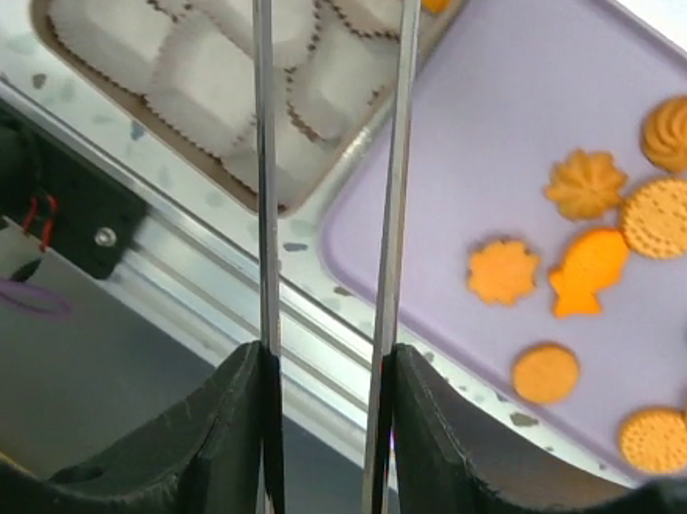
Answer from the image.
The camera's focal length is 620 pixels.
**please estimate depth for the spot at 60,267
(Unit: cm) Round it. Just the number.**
45

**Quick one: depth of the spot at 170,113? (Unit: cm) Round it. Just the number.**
38

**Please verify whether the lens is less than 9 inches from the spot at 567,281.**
No.

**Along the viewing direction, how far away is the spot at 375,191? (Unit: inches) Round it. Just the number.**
15

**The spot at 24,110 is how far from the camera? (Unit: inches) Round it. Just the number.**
16

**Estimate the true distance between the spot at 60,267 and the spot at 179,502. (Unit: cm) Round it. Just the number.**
43

